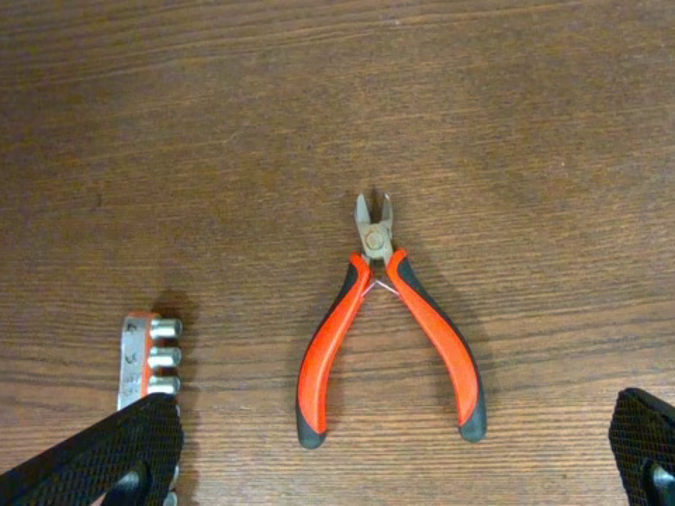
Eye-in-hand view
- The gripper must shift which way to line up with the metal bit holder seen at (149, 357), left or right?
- Left
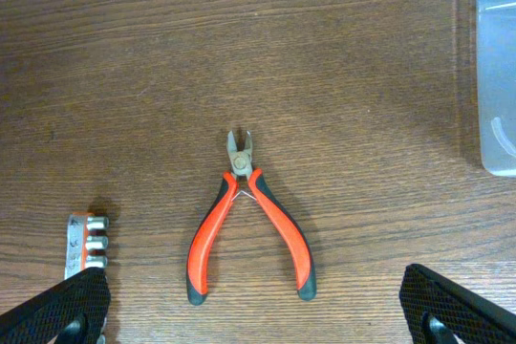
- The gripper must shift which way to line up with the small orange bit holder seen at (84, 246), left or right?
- Left
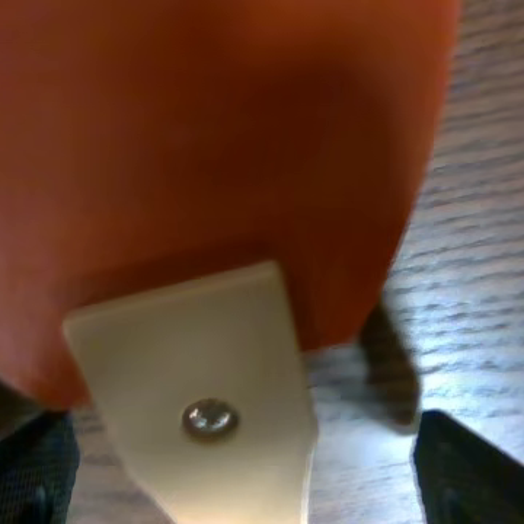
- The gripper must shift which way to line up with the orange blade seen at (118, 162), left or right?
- Left
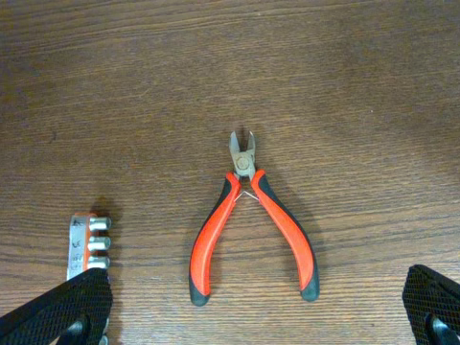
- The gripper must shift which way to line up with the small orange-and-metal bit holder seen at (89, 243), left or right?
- Left
